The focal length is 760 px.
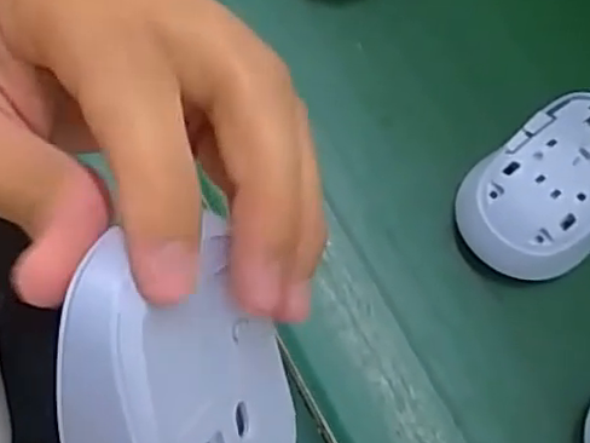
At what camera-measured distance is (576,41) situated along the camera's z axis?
403mm

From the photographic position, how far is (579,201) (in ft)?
1.102

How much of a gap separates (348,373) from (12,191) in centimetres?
20.5

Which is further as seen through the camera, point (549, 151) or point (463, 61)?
point (463, 61)

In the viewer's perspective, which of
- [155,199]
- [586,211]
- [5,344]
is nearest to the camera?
[155,199]

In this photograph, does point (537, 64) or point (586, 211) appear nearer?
point (586, 211)

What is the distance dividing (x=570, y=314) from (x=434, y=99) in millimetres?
129

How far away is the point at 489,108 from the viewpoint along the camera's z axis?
1.294 ft

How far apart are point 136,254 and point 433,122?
0.907 ft

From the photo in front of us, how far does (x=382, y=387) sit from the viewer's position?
1.109 feet

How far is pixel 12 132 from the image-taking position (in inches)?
6.96

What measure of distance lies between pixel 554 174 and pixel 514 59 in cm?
9.1

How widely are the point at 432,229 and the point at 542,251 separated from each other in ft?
0.178

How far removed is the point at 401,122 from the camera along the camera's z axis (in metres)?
0.394

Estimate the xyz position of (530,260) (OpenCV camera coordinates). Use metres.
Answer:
(0.104, 0.018, 0.338)

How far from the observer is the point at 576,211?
33.5 cm

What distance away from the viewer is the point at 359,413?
334 mm

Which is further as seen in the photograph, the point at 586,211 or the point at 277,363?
the point at 586,211

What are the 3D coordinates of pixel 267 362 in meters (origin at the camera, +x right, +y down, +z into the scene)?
(-0.007, 0.036, 0.191)

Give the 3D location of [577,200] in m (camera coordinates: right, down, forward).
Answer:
(0.122, -0.009, 0.336)

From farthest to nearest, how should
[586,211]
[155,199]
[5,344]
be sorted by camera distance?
[5,344], [586,211], [155,199]

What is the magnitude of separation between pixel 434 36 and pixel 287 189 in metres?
0.275

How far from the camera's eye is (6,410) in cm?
42.9
